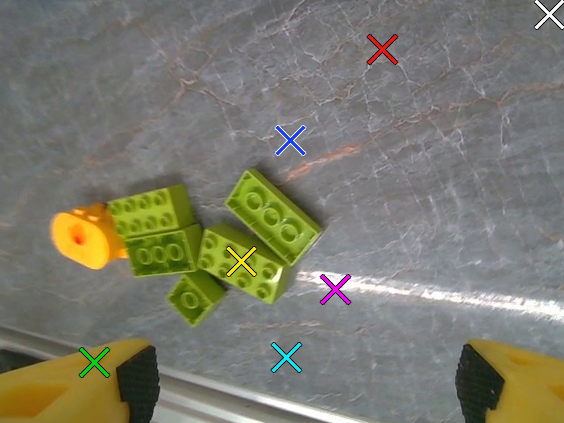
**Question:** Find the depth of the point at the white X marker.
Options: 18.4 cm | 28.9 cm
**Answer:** 18.4 cm

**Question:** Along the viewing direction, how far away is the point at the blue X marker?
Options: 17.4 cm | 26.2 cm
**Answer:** 26.2 cm

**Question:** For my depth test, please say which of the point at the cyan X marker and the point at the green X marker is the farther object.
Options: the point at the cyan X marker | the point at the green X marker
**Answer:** the point at the cyan X marker

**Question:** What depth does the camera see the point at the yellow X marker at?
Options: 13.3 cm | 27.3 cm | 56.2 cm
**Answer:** 27.3 cm

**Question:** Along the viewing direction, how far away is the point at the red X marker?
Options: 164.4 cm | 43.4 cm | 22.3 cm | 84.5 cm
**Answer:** 22.3 cm

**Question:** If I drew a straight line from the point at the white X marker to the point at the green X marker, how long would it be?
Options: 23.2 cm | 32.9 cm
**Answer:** 23.2 cm

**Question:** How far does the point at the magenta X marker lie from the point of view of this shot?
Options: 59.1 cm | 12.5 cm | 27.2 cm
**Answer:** 27.2 cm

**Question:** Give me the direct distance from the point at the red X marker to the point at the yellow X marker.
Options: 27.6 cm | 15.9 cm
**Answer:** 15.9 cm

